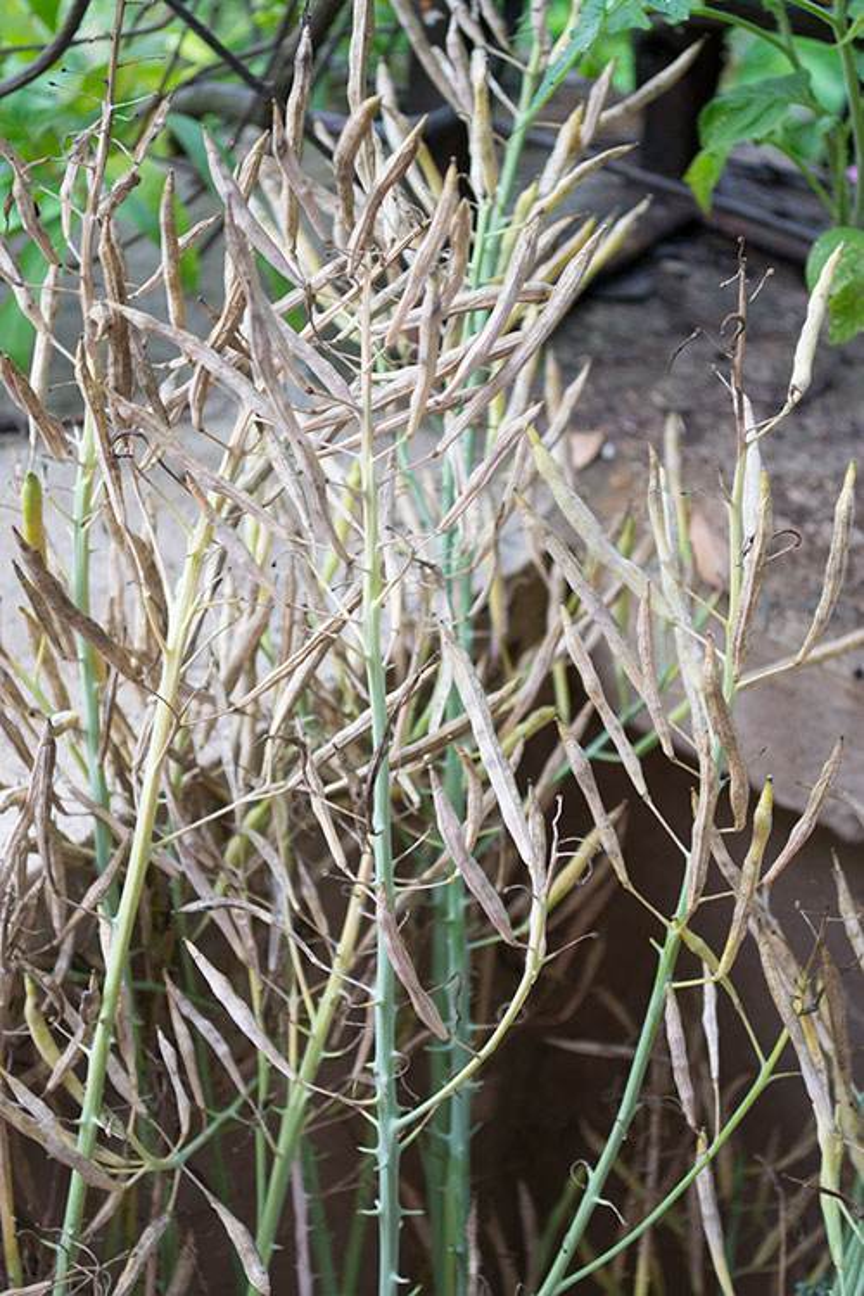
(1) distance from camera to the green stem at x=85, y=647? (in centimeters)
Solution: 64.5 centimeters.
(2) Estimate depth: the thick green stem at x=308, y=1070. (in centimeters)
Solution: 65.9 centimeters.
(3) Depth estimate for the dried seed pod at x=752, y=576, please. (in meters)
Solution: 0.536 meters.
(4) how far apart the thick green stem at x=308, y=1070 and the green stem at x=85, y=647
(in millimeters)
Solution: 150 millimeters.
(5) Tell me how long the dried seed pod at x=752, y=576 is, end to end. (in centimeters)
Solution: 5.4 centimeters.
